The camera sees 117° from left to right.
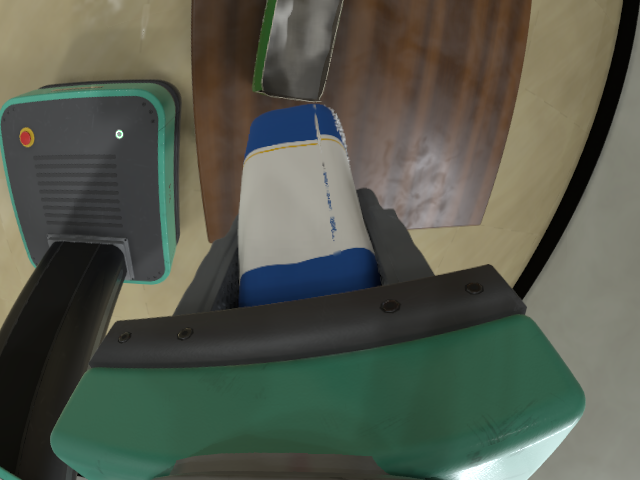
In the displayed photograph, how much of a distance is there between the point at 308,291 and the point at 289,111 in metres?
0.122

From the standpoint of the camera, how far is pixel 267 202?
0.132 metres

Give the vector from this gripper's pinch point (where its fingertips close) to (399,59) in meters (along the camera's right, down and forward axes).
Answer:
(0.098, -0.191, 0.123)

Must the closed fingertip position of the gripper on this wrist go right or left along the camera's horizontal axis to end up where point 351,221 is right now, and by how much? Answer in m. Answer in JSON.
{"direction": "right", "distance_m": 0.020}

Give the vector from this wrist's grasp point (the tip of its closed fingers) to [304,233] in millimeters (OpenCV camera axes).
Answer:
(2, 11, -64)

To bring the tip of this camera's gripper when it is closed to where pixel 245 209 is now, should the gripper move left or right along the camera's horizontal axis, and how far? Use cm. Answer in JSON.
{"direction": "left", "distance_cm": 2.5}

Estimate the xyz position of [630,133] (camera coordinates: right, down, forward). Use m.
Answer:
(1.444, -0.495, 0.886)

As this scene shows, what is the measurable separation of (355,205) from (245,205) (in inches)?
1.92

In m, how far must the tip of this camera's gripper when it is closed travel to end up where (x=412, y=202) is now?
0.279

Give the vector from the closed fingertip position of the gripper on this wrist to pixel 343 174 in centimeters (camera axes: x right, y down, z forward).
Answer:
(1.8, -1.6, -4.4)

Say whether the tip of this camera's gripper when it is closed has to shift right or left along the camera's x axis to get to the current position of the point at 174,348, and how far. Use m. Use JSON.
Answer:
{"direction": "left", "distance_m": 0.027}

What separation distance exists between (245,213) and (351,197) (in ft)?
0.153

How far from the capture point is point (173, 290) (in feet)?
3.648

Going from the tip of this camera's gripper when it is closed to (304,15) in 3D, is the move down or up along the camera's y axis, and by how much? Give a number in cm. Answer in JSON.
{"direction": "up", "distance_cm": 19.1}

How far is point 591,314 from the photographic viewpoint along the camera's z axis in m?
1.108

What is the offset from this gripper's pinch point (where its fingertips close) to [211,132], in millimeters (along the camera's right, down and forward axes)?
(-110, -103, 128)

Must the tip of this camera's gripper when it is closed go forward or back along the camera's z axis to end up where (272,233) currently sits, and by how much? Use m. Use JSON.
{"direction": "back", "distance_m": 0.063}

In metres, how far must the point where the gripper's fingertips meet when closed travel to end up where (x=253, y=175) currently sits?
0.049

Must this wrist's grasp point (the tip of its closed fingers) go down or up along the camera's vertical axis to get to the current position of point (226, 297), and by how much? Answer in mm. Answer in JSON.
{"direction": "down", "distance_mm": 35}

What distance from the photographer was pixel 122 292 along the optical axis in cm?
106.3
